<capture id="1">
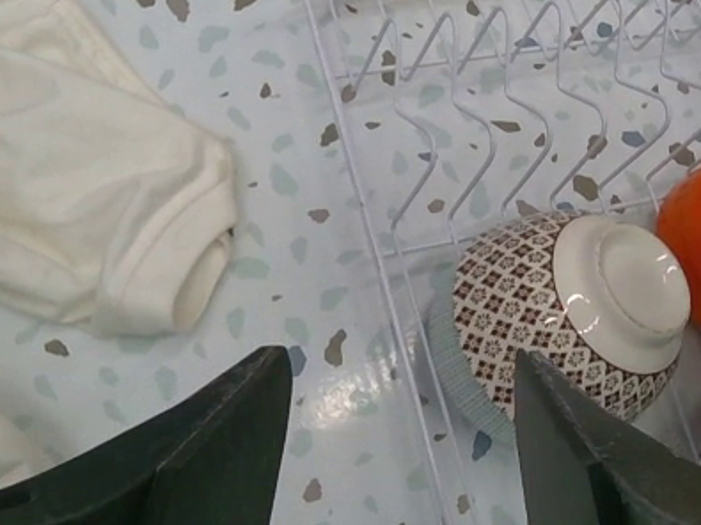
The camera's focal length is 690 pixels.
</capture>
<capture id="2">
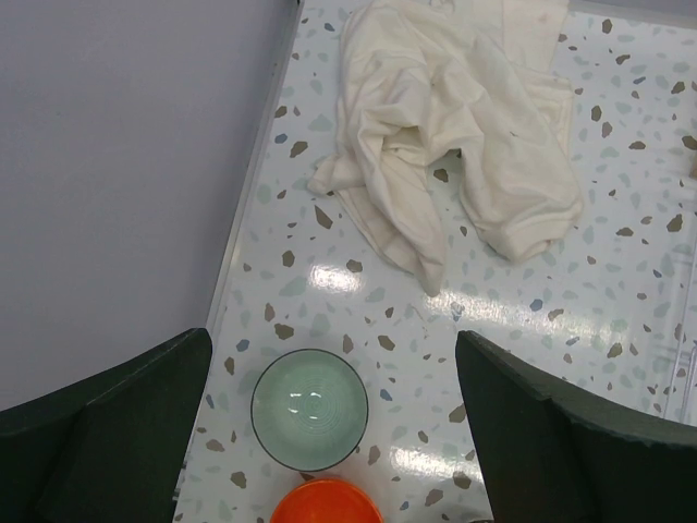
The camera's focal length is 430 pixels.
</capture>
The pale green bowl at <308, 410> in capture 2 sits 45 centimeters from the camera.
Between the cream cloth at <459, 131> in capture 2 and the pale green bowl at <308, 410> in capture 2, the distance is 35 centimeters.
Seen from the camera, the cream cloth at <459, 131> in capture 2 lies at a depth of 48 centimeters.
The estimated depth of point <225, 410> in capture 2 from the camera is 46 centimeters.
